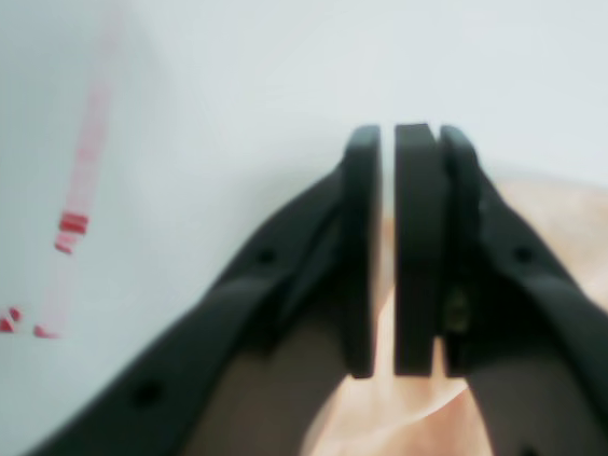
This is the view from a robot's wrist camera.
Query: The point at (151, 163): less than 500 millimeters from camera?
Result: Yes.
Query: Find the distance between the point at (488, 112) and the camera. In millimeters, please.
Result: Roughly 237 millimeters.
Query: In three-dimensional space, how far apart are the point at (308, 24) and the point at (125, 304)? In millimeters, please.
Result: Roughly 134 millimeters.
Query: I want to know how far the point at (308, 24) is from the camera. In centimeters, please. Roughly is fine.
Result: Roughly 25 centimeters.
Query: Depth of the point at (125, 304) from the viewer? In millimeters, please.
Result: Roughly 224 millimeters.
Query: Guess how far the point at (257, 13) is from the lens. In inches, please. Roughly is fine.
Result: Roughly 10 inches.
